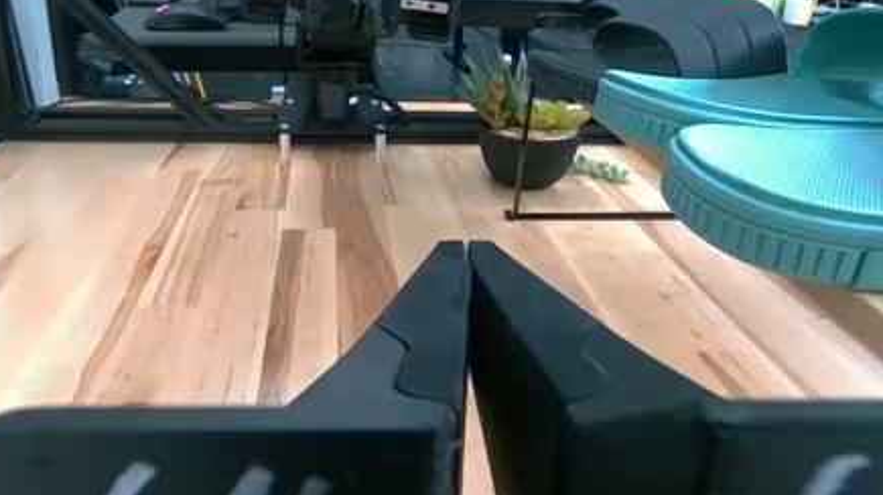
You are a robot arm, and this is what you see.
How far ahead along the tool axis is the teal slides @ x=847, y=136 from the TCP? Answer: 133 millimeters.
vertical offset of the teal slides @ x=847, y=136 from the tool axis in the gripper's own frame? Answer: 23 millimeters down.
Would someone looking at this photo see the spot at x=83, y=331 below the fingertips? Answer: Yes.
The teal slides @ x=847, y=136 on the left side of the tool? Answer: no
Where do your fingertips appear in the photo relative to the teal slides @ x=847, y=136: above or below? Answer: Below.
